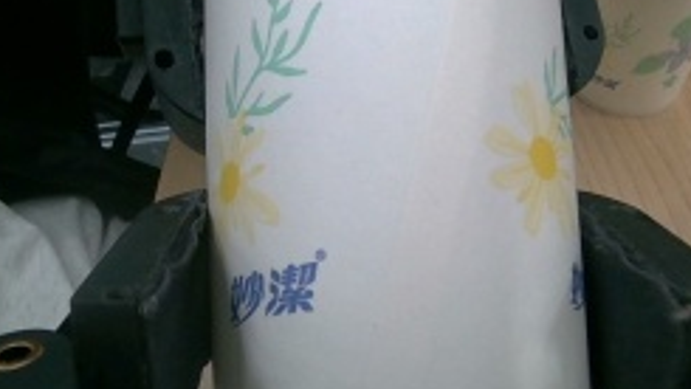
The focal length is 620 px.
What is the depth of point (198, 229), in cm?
8.6
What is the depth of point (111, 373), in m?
0.067
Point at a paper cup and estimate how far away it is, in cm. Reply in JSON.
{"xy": [393, 178], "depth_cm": 8.8}
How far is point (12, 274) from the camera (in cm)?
26.7
